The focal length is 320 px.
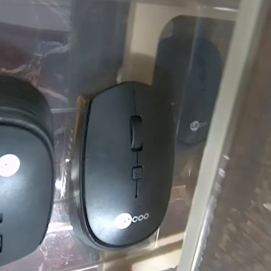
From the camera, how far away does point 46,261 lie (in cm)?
31.4

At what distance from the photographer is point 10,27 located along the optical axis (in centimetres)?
21.9

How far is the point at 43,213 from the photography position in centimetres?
16.7

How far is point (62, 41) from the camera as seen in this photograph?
24.4 centimetres

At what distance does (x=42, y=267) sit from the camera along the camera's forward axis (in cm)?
31.5

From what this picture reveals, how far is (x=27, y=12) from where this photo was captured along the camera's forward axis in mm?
222

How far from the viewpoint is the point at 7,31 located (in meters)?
0.22
